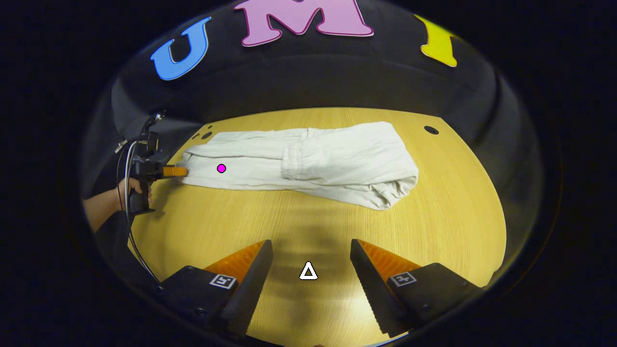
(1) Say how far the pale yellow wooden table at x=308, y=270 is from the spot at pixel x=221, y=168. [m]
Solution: Approx. 0.331 metres
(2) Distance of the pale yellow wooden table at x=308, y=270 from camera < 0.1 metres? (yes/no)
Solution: No
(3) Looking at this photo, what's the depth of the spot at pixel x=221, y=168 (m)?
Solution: Approx. 0.350 metres
